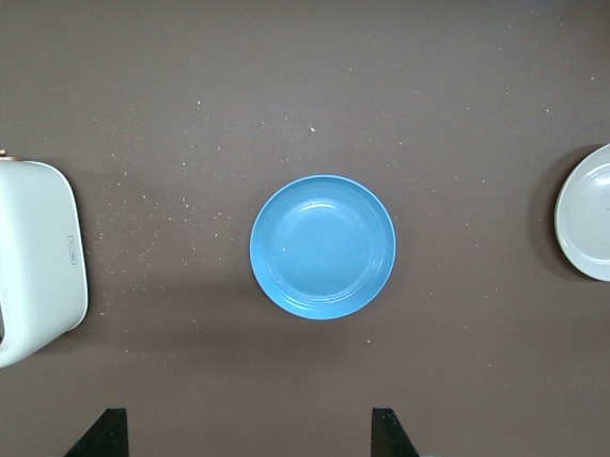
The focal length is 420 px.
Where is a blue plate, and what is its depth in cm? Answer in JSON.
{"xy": [323, 247], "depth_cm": 57.5}
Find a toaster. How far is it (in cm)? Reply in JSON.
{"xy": [24, 262], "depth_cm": 42.4}
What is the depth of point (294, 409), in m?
0.622
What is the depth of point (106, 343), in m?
0.595
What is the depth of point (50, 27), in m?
0.523
